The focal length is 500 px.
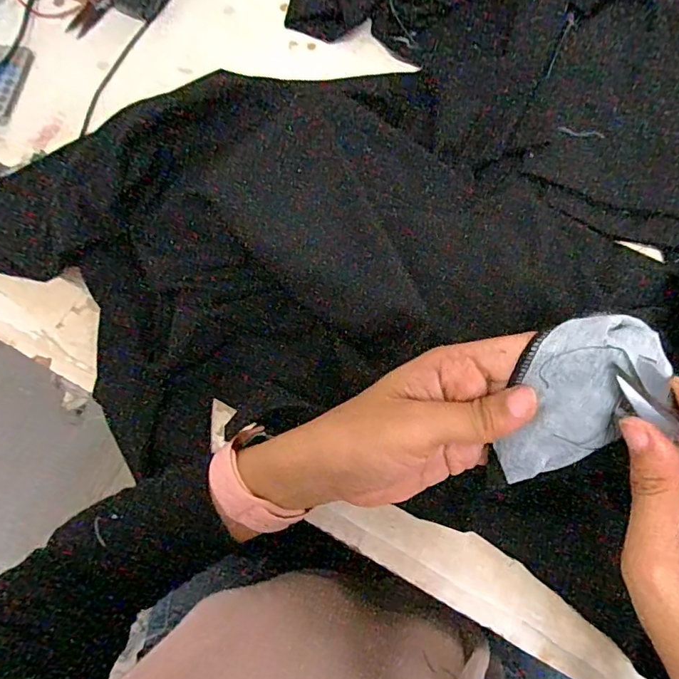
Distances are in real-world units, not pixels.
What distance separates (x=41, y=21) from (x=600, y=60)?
0.53m

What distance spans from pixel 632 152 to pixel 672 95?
64 millimetres

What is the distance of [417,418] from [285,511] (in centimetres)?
10.4

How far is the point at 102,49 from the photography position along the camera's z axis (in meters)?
0.52

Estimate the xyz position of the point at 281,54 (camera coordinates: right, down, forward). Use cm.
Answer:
(-5.2, -27.0, 51.1)

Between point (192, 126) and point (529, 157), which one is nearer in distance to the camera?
point (192, 126)

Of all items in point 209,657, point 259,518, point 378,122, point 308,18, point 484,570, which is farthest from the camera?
point 308,18

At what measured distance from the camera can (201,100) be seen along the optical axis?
0.38 m

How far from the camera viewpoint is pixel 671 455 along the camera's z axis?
0.18 meters

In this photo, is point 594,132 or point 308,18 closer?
point 594,132

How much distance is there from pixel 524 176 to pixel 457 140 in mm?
66

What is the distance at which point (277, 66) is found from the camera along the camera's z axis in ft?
1.66

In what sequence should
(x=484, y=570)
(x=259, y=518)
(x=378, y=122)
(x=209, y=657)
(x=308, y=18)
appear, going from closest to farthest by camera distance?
(x=209, y=657), (x=259, y=518), (x=484, y=570), (x=378, y=122), (x=308, y=18)

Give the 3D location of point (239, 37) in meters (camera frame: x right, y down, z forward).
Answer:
(-0.092, -0.290, 0.523)

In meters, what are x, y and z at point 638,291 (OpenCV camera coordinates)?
(0.262, -0.041, 0.416)

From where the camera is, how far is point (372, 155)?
0.41 m

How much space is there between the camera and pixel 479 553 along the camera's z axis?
36.0 cm

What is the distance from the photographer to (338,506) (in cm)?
37.5

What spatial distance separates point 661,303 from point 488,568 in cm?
26.8

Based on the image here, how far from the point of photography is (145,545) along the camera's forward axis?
0.31 metres

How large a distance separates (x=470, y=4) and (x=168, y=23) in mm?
292

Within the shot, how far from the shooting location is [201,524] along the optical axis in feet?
1.08

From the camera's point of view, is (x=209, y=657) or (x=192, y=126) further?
(x=192, y=126)
